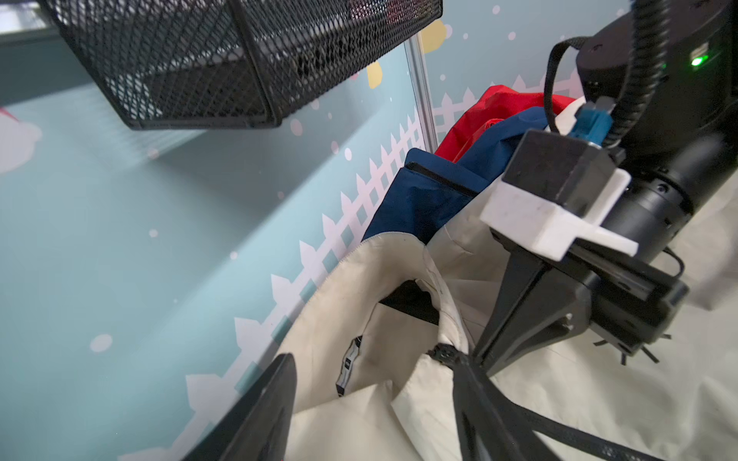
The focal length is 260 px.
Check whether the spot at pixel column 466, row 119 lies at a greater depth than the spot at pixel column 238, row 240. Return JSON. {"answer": true}
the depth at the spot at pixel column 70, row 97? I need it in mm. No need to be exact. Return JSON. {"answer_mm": 186}
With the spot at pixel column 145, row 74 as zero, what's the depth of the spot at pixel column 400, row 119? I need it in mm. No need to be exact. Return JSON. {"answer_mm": 509}
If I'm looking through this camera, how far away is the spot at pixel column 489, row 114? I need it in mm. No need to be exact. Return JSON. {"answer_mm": 437}
